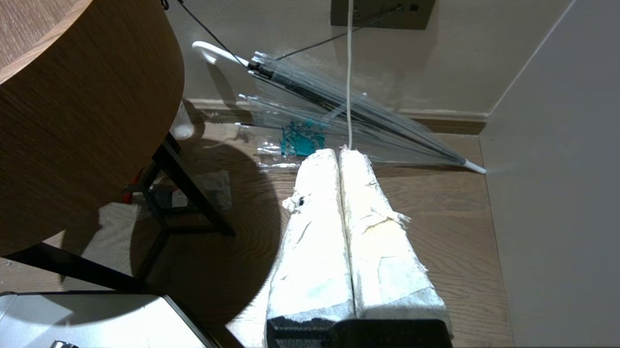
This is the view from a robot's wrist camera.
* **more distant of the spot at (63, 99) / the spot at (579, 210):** the spot at (579, 210)
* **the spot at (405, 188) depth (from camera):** 79.9 cm
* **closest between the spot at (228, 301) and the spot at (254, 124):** the spot at (228, 301)
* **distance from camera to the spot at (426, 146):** 80.1 cm
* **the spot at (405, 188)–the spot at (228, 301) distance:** 47.4 cm
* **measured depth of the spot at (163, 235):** 72.8 cm
